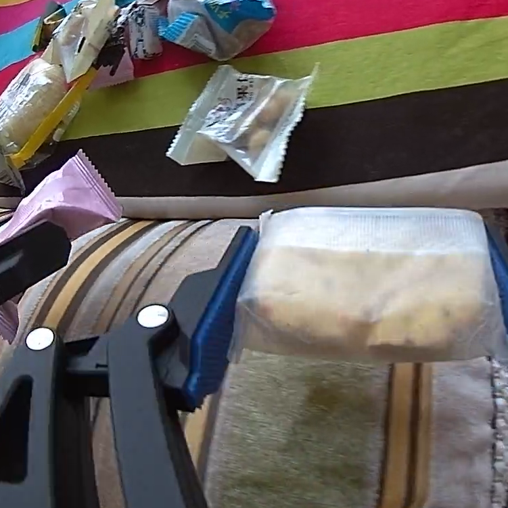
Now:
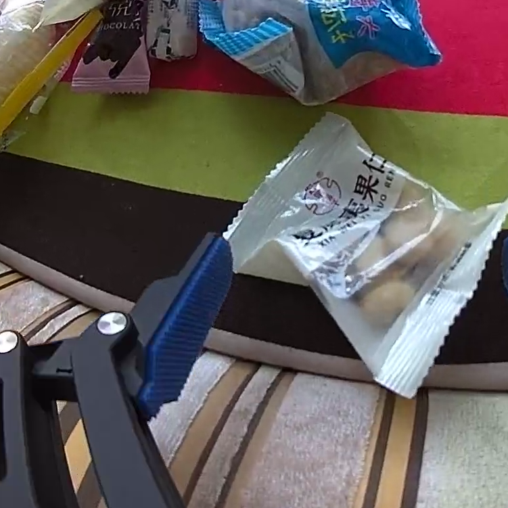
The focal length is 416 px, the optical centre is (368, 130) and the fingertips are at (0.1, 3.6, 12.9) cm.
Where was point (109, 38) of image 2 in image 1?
[108, 55]
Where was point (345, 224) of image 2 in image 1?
[233, 114]
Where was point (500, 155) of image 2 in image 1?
[337, 63]
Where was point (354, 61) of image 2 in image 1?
[240, 28]
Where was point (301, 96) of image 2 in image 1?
[216, 56]
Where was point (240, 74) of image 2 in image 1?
[184, 52]
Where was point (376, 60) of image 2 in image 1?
[253, 24]
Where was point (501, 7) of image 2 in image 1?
out of view
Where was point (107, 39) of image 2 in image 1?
[106, 56]
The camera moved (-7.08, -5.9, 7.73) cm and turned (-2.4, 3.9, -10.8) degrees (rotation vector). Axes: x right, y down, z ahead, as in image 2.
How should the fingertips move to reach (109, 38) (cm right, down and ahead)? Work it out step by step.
Match in image 1: (108, 55)
Lens distortion: too large to triangulate
Depth ≈ 15.1 cm
Right of the camera ≈ -11.1 cm
Down from the camera ≈ -3.9 cm
From the fingertips = (right, down, depth) - fingertips = (-11.1, -3.9, 15.1) - (0.1, 3.6, 12.9) = (-11.2, -7.5, 2.2) cm
Between the fingers? no
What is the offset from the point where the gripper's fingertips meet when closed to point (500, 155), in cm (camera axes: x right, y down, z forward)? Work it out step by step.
Match in image 1: (337, 63)
Lens distortion: small
Corrected for the turn = (337, 63) rotated by (2.4, -3.9, 10.8) degrees = (323, 37)
Parallax in x = 323 - 500 = -177 px
Pixels from centre = 323 - 368 = -45 px
Depth = (focal length * move right - pixels from centre * move ahead) / parallax = (416 * (-7.08) - (-45) * 7.73) / (-177) = (-2945.28 - (-347.85)) / (-177) = -2597.43 / (-177) = 14.7 cm
Right of the camera = (x - centre x) * depth / focal length = (500 - 368) * 14.7 / 416 = 4.7 cm
Down from the camera = (y - centre y) * depth / focal length = (155 - 130) * 14.7 / 416 = 0.9 cm
From the fingertips = (right, down, depth) - fingertips = (4.7, 0.9, 14.7) - (0.1, 3.6, 12.9) = (4.6, -2.7, 1.8) cm
Between the fingers? no
